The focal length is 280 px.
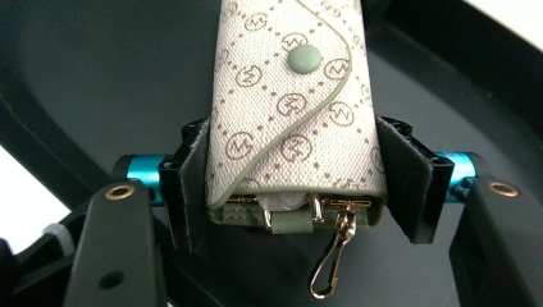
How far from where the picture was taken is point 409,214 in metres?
0.078

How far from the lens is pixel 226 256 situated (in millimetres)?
102

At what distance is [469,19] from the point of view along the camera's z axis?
0.120 meters

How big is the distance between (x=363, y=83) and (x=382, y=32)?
0.065 meters

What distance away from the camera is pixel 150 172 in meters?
0.075

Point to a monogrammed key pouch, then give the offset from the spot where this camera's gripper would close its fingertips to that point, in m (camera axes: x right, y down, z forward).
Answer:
(291, 109), offset (-0.003, -0.020, -0.025)

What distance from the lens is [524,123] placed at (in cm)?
13.2

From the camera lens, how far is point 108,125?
0.113 metres

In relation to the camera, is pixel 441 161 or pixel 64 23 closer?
pixel 441 161

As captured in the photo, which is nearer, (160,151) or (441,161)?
(441,161)

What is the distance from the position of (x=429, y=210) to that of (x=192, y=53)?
11.4cm

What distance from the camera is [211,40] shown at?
0.133 metres

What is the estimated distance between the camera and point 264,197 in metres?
0.085

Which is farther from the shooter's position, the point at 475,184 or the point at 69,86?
the point at 69,86

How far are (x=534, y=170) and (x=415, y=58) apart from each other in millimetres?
75

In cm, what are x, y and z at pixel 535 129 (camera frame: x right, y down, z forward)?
(12.4, -1.1, 13.0)

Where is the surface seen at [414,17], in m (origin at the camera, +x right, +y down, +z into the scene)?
(0.069, -0.066, 0.134)

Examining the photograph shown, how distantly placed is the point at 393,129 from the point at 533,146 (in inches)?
3.75
